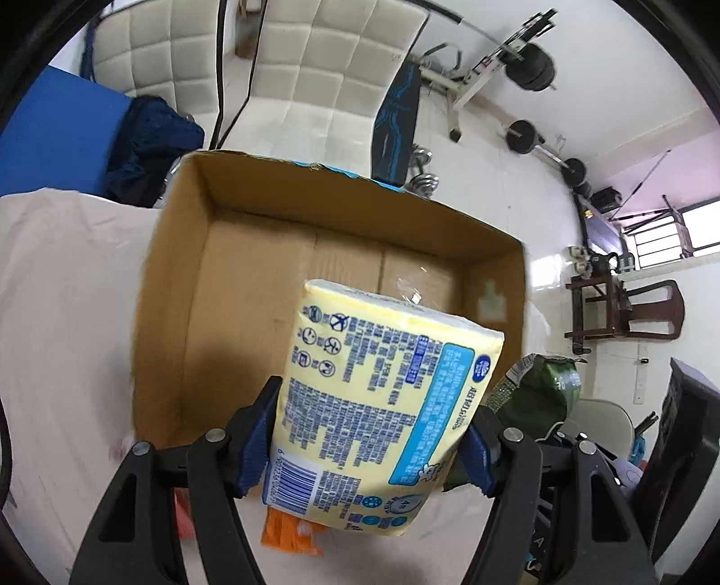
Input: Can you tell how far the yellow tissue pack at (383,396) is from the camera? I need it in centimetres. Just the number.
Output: 7.5
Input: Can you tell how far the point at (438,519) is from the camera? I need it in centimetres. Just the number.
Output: 27.9
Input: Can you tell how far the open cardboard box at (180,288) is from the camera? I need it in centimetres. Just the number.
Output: 19.4
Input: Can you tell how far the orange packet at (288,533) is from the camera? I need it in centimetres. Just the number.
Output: 21.9
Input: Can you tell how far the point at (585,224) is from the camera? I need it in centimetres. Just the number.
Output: 170.3
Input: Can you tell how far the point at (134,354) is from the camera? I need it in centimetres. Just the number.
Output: 13.0
